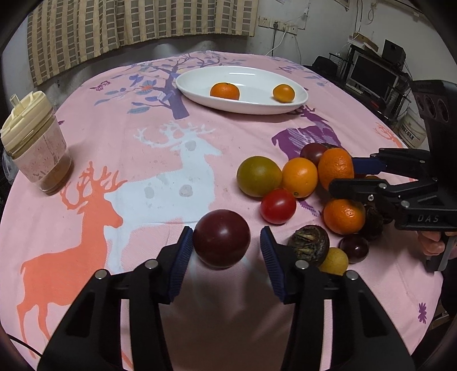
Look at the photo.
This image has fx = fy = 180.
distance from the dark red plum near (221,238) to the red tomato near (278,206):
5.6 centimeters
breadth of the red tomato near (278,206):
3.2 centimeters
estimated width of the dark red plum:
4.0 centimeters
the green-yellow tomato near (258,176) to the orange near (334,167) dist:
7.0 centimeters
